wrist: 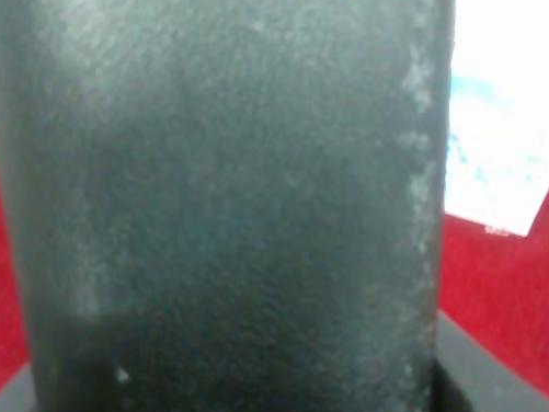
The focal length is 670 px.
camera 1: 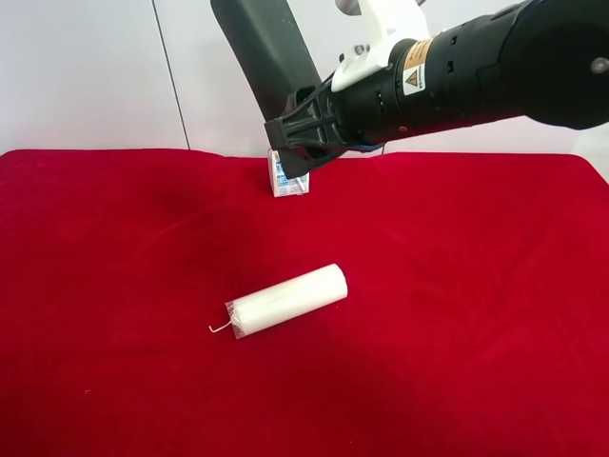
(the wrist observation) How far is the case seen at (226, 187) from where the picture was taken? 0.080m
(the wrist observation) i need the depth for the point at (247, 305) 0.084m
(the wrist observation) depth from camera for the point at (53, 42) 0.075m
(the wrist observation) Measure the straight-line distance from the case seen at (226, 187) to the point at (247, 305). 0.015m
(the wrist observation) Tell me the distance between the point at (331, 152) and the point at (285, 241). 0.012m
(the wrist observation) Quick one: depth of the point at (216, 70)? 0.076m
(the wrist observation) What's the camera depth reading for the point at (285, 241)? 0.082m
